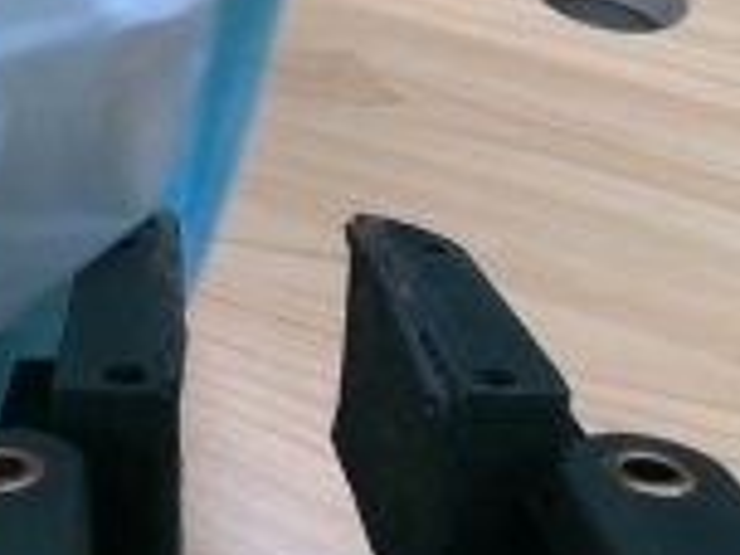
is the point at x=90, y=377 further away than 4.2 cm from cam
yes
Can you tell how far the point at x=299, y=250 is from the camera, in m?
0.258 m
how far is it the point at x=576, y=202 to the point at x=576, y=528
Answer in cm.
21.8 cm
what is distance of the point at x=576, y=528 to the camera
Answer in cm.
7.3 cm
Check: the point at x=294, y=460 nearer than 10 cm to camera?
no
